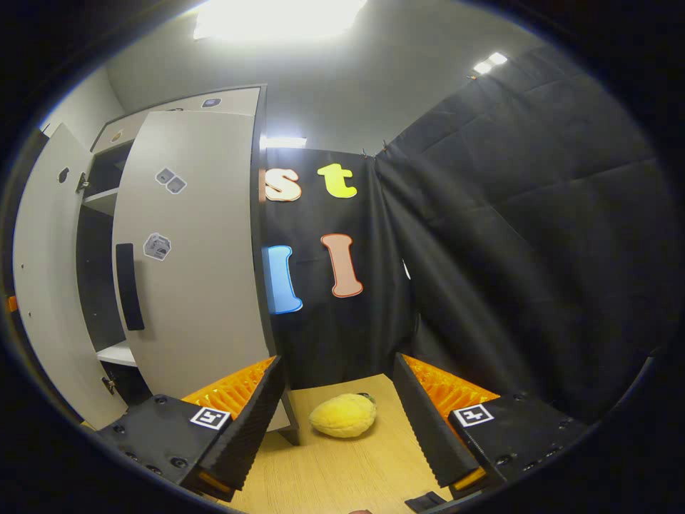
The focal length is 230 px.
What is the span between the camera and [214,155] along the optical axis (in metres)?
0.324

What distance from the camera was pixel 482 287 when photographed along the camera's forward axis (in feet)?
2.411

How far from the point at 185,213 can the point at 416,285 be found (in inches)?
38.27

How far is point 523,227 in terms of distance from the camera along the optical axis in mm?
590

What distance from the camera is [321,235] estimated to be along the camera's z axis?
0.977 metres

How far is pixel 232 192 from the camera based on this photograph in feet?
1.137

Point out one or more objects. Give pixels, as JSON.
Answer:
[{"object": "bench", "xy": [336, 478]}]

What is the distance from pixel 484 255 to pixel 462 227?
0.497ft

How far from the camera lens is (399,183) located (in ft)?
3.575

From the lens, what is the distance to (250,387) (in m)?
0.098

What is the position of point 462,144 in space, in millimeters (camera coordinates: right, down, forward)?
(502, -533, 750)

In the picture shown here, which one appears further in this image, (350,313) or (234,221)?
(350,313)

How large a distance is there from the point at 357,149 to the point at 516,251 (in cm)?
118.3

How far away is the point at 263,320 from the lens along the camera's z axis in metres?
0.360

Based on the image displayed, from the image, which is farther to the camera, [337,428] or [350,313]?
[350,313]

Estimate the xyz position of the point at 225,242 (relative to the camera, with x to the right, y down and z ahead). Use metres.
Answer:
(-0.188, -0.028, 0.335)

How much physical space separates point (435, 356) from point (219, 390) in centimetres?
103.1

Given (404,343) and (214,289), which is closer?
(214,289)
